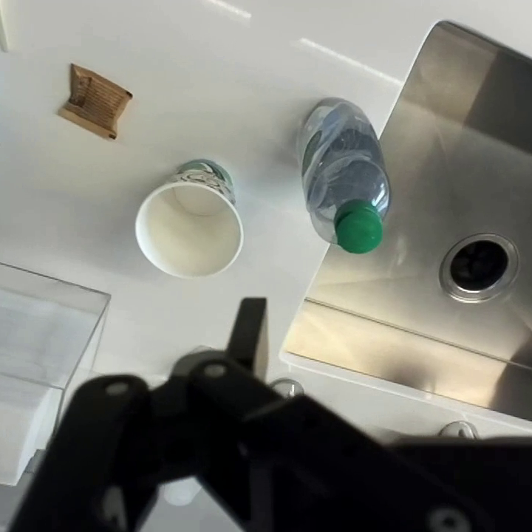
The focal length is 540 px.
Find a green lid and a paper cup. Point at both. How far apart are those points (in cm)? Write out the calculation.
Green lid: at (360, 231), depth ≈ 33.9 cm
Paper cup: at (189, 230), depth ≈ 52.8 cm
Difference across the image ≈ 14.9 cm
Depth difference = 52.8 - 33.9 = 18.9 cm
Distance = sqrt(difference across the image^2 + depth difference^2) = sqrt(14.9^2 + 18.9^2) = 24.1 cm
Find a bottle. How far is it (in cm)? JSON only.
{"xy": [346, 191], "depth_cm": 36.1}
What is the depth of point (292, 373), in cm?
67.8
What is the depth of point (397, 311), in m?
0.86
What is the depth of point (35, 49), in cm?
47.9
